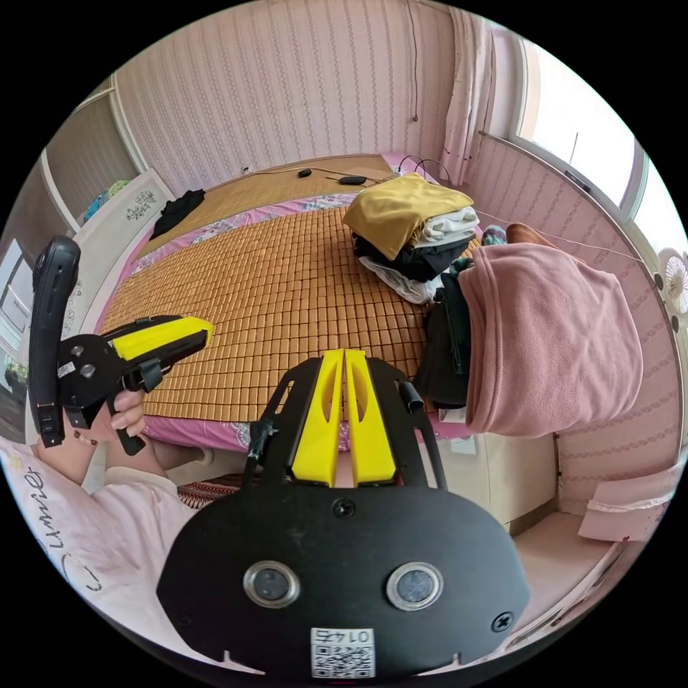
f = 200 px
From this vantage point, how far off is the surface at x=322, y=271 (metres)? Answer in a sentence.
The z-distance from the camera to the surface at x=322, y=271 is 0.590 m.
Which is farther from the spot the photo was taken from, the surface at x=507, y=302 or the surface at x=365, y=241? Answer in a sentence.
In terms of distance to the camera, between the surface at x=507, y=302 and the surface at x=365, y=241 the larger belongs to the surface at x=365, y=241.
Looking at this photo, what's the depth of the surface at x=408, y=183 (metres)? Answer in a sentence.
The distance from the camera to the surface at x=408, y=183 is 0.455 m.
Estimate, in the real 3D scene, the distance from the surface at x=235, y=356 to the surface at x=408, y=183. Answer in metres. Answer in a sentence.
A straight line from the surface at x=235, y=356 to the surface at x=408, y=183 would be 0.708 m long.
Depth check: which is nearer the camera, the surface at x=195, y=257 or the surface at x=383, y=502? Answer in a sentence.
In this photo, of the surface at x=195, y=257 and the surface at x=383, y=502, the one closer to the camera is the surface at x=383, y=502.
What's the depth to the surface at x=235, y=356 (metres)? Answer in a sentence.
Looking through the camera, the surface at x=235, y=356 is about 0.489 m away.
